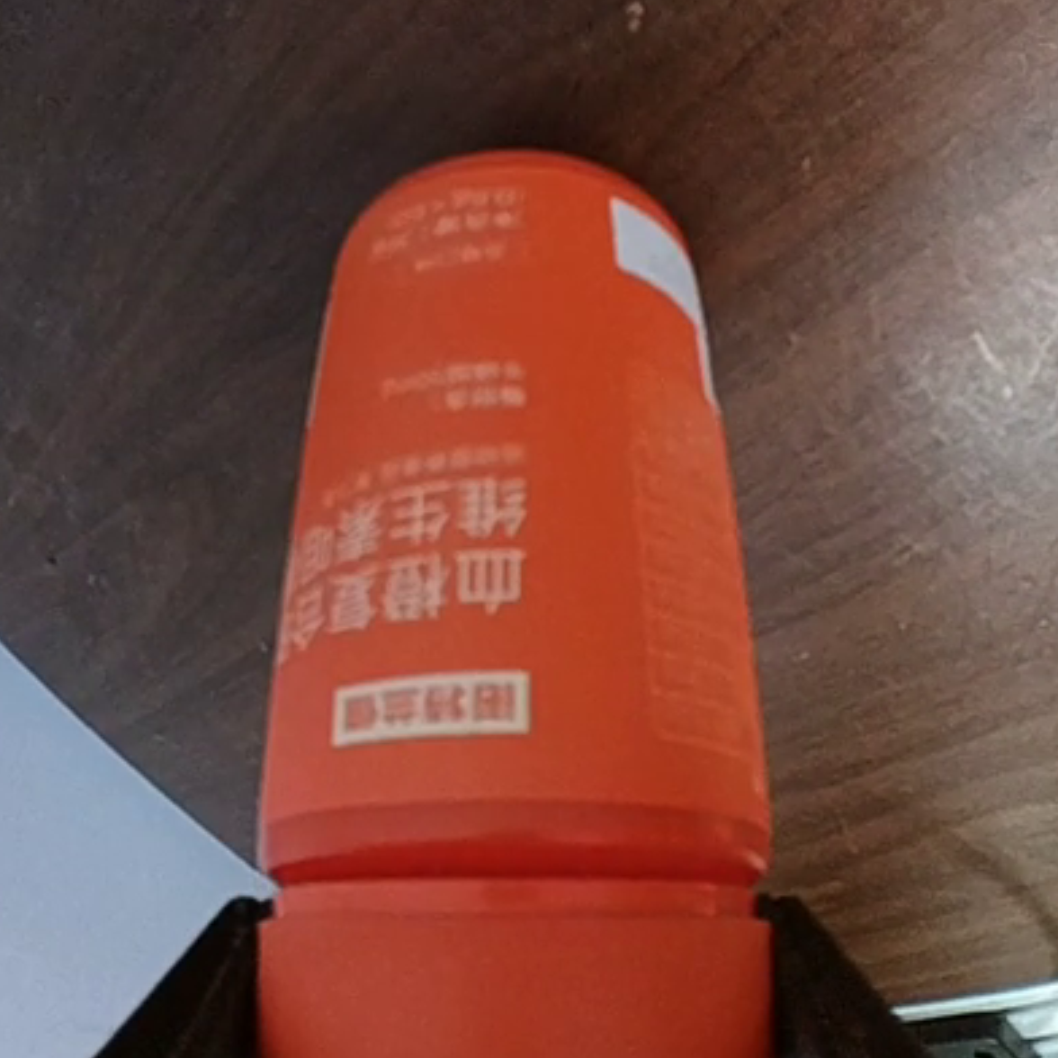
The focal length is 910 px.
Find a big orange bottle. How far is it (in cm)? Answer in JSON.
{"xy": [516, 778], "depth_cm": 7.1}
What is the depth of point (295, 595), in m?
0.093
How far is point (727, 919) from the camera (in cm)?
7.1
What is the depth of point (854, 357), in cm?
13.8
